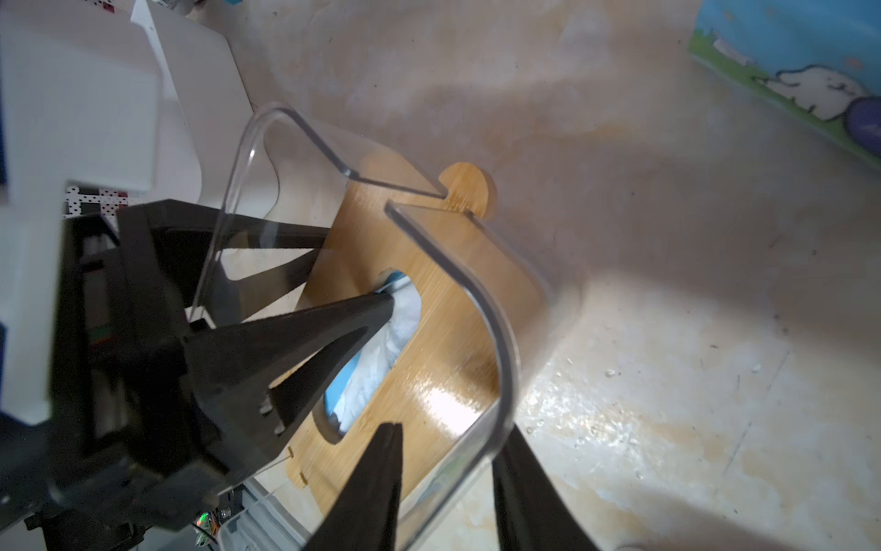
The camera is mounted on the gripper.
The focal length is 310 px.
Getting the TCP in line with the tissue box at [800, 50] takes 9.4 centimeters right and 10.0 centimeters up.
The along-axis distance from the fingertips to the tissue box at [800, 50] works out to 3.6 centimeters.
